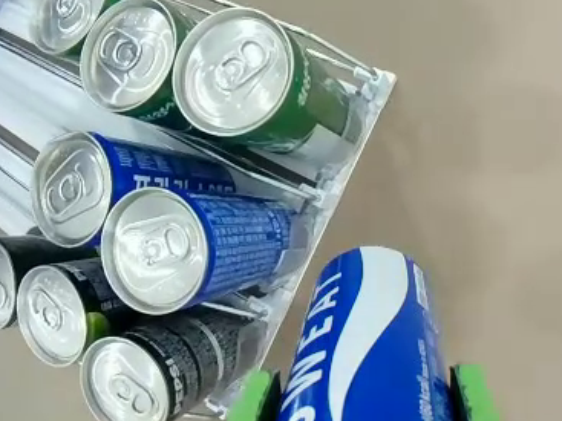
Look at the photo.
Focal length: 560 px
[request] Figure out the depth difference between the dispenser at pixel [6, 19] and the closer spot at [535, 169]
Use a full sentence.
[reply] The dispenser at pixel [6, 19] sits deeper in the scene than the spot at [535, 169], by 14 cm.
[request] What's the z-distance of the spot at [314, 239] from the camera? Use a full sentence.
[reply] The spot at [314, 239] sits 34 cm from the camera.
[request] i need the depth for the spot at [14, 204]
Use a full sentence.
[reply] Measured from the camera, the spot at [14, 204] is 43 cm away.
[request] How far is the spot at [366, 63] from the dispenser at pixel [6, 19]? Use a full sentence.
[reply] A string stretched from the spot at [366, 63] to the dispenser at pixel [6, 19] would measure 33 cm.
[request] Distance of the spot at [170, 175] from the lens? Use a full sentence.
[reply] The estimated depth of the spot at [170, 175] from the camera is 27 cm.
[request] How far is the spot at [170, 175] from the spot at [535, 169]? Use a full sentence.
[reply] The vector from the spot at [170, 175] to the spot at [535, 169] has a length of 21 cm.
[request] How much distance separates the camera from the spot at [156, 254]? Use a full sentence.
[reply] In this image, the depth of the spot at [156, 254] is roughly 22 cm.
